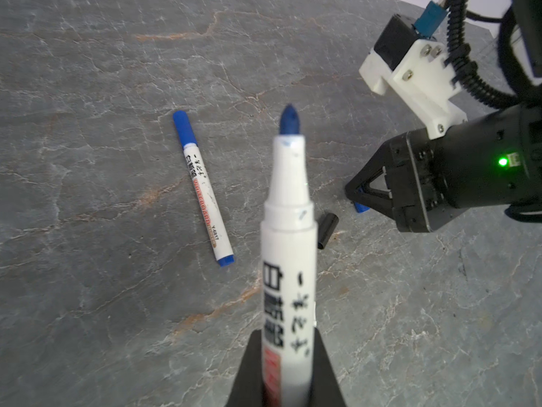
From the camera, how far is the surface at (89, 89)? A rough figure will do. Looks like 23 cm.
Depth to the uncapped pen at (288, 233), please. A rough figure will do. Approximately 5 cm.
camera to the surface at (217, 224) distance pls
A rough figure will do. It's roughly 20 cm from the lens.
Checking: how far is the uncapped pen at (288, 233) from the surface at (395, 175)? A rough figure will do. That's roughly 15 cm.
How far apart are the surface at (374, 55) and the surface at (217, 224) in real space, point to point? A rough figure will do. Looks like 18 cm.
